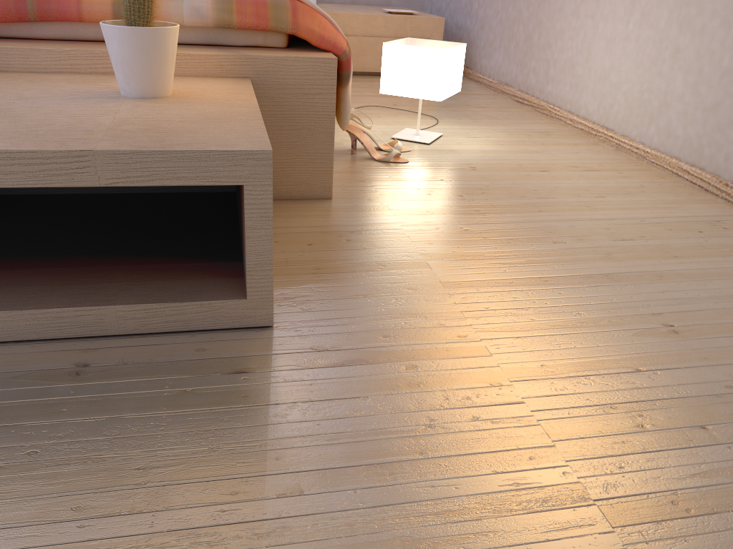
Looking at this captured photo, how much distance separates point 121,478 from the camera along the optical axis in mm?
746

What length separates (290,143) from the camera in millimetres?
1592

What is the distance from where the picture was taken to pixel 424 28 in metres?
3.58

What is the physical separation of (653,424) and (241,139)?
0.74m

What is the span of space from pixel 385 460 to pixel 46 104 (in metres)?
0.87

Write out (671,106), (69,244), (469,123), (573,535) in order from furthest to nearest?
(469,123), (671,106), (69,244), (573,535)

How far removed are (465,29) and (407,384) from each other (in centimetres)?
335

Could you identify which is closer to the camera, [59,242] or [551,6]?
[59,242]

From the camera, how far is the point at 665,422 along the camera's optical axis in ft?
2.96

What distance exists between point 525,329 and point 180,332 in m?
0.59

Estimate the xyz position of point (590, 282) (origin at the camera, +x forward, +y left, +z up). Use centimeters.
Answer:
(131, -46, -2)

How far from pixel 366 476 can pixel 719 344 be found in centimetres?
71

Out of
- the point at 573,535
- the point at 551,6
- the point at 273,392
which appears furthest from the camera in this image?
the point at 551,6

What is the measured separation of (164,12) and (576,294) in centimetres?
113

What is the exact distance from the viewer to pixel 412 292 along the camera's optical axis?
4.00 ft

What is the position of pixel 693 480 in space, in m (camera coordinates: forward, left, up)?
(0.80, -0.41, -0.26)

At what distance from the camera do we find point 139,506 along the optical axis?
0.71m

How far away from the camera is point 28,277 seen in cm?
106

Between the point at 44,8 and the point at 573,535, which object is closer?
the point at 573,535

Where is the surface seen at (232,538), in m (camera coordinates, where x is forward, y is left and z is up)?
(0.68, 0.14, -0.28)

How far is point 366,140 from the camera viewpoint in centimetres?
206

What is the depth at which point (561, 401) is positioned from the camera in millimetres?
934

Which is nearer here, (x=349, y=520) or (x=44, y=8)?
(x=349, y=520)
